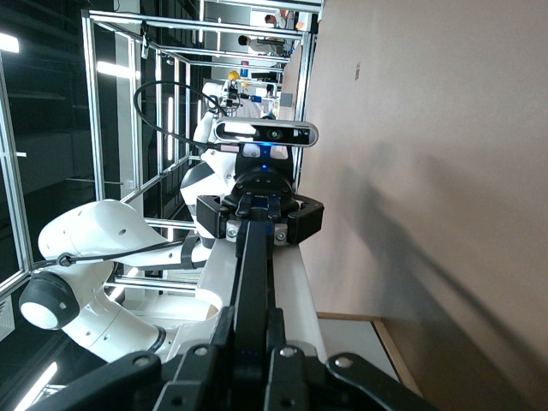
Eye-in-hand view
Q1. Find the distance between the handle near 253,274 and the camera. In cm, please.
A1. 17.7 cm.

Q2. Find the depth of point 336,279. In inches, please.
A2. 24.8 in.

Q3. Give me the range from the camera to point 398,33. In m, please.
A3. 0.412 m.

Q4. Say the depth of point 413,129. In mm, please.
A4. 350 mm.

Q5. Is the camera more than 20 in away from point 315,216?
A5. No.

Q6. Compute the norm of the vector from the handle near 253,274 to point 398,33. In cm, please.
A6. 38.4 cm.

